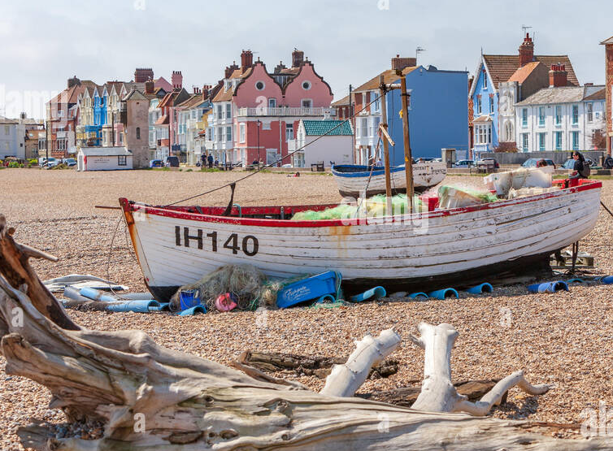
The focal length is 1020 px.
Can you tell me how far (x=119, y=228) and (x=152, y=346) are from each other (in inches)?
750

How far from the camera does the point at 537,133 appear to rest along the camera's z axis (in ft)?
242

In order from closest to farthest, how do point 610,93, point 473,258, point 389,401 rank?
point 389,401
point 473,258
point 610,93

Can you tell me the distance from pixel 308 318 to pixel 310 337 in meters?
1.24

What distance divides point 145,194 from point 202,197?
243 cm

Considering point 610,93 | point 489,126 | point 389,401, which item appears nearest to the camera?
point 389,401

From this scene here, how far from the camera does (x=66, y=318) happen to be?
6.74 metres

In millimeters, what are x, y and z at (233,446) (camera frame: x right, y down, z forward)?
(-403, 1230, 5683)

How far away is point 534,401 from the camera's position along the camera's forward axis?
7656 mm

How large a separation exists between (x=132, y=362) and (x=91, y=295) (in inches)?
334

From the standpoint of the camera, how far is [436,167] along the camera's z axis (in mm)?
38424

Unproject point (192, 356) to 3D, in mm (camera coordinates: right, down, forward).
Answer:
(-705, 812, 6367)

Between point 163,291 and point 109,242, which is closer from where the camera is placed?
point 163,291

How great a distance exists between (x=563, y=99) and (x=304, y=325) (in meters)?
63.2

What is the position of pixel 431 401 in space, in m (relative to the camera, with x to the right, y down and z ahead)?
(0.84, 1.19, 6.84)

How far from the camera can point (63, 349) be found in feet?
19.5

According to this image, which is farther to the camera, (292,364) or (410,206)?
(410,206)

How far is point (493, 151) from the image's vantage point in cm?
7445

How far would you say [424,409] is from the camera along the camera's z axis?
6667 mm

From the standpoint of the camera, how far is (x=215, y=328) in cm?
1154

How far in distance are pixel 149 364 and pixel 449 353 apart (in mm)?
2694

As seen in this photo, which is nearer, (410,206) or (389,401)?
(389,401)

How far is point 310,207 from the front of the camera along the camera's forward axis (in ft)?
54.1
